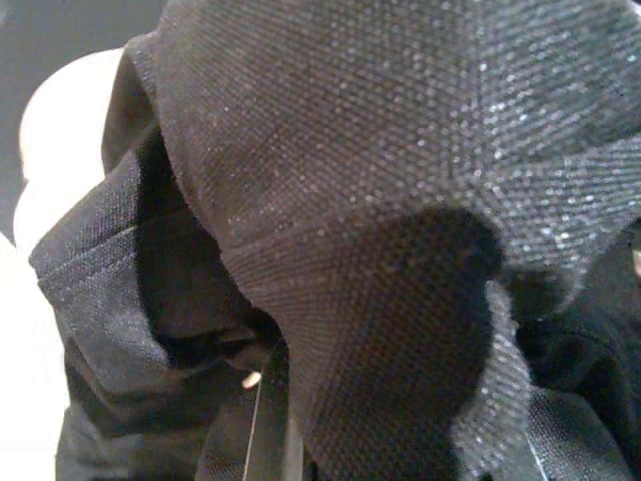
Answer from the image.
3D dist the point at (108, 21) to the point at (95, 29): 1 centimeter
distance from camera to the point at (95, 29): 25 centimeters
lens-to-point at (24, 85) distance: 28 centimeters
the point at (108, 21) distance to camera: 25 centimeters
the point at (43, 25) distance to camera: 25 centimeters
